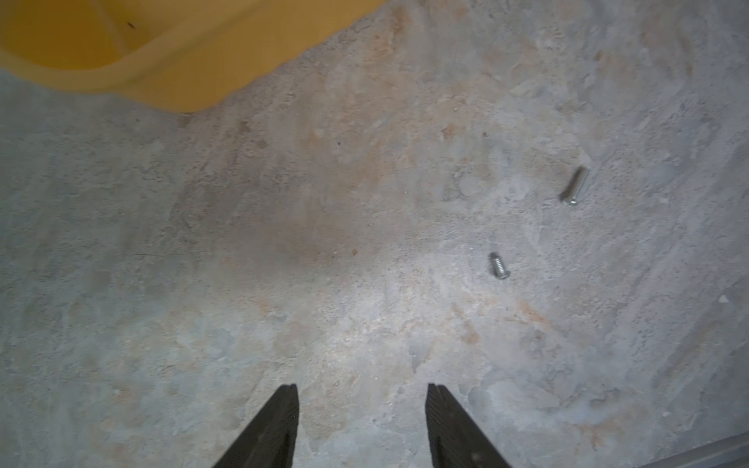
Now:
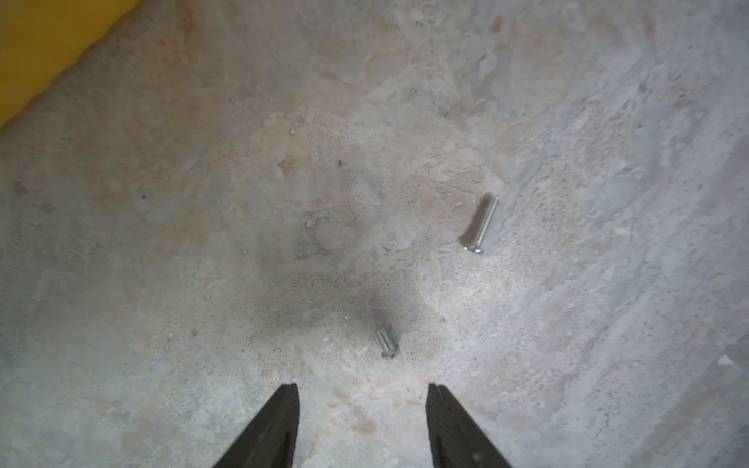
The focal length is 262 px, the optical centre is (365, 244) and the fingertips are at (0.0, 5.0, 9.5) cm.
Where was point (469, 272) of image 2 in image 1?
[561, 221]
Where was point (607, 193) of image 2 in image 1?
[656, 173]
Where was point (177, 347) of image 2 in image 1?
[338, 263]
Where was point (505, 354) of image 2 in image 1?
[579, 284]
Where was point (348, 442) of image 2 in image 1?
[456, 350]
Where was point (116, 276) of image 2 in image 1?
[303, 202]
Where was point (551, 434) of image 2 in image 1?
[604, 350]
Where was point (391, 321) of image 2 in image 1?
[502, 254]
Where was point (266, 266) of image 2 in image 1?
[419, 204]
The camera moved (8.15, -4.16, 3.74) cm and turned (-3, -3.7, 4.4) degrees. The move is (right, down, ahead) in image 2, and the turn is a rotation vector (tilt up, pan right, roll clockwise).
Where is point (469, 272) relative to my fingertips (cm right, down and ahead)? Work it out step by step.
In image 1: (561, 221)
Lens distortion: small
With the camera's turn undone = (561, 221) rotated by (3, 3.7, -4.4) degrees = (587, 189)
Shift in x = 587 − 469 = 118 px
Pixels from centre = 587 − 365 = 222 px
Depth = (focal length × move right − pixels from centre × move ahead) / shift = (262 × 8.15 − 222 × 3.74) / 118 = (2135.3 − 830.28) / 118 = 1305.02 / 118 = 11.1 cm
Right of the camera = (x − centre x) × depth / focal length = (469 − 365) × 11.1 / 262 = 4.4 cm
Down from the camera = (y − centre y) × depth / focal length = (272 − 244) × 11.1 / 262 = 1.2 cm
Offset = (right, down, depth) − fingertips = (4.4, 1.2, 11.1) − (0.0, 5.0, 9.5) = (4.4, -3.8, 1.6) cm
Between the fingers? no
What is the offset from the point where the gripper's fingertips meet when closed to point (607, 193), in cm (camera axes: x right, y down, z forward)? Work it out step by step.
In image 1: (656, 173)
Lens distortion: small
With the camera's turn undone = (656, 173) rotated by (3, 3.7, -4.4) degrees = (695, 126)
Shift in x = 695 − 607 = 88 px
Pixels from centre = 695 − 365 = 330 px
Depth = (focal length × move right − pixels from centre × move ahead) / shift = (262 × 8.15 − 330 × 3.74) / 88 = (2135.3 − 1234.2) / 88 = 901.1 / 88 = 10.2 cm
Right of the camera = (x − centre x) × depth / focal length = (607 − 365) × 10.2 / 262 = 9.4 cm
Down from the camera = (y − centre y) × depth / focal length = (193 − 244) × 10.2 / 262 = -2.0 cm
Offset = (right, down, depth) − fingertips = (9.4, -2.0, 10.2) − (0.0, 5.0, 9.5) = (9.4, -7.0, 0.7) cm
Between the fingers? no
